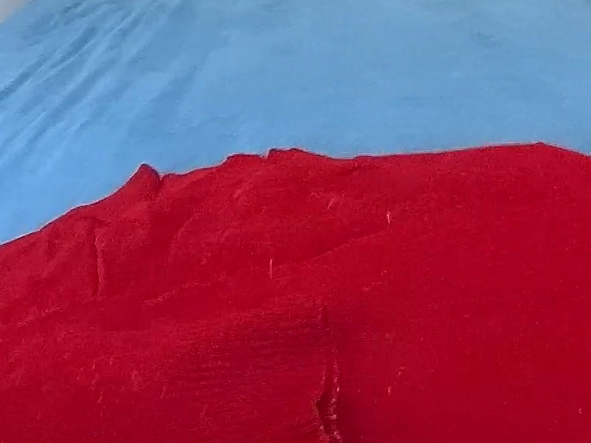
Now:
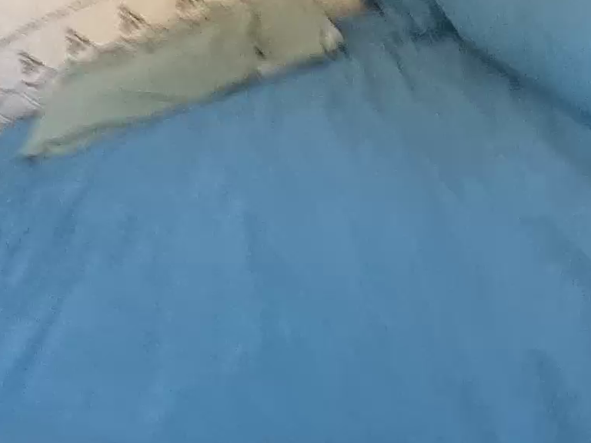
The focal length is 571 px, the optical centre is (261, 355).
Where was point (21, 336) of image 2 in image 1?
[156, 86]
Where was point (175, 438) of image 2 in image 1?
[404, 138]
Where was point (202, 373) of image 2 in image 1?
[413, 95]
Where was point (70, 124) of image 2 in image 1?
out of view
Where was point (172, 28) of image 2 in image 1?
out of view
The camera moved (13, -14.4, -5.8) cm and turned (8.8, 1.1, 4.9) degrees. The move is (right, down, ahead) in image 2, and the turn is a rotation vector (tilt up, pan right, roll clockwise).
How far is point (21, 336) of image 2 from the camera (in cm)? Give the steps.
Match in image 1: (156, 86)
Lens distortion: too large to triangulate
Depth by eye ≈ 57.0 cm
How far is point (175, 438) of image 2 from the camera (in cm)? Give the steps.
Match in image 1: (404, 138)
Lens distortion: too large to triangulate
Depth by eye ≈ 39.2 cm
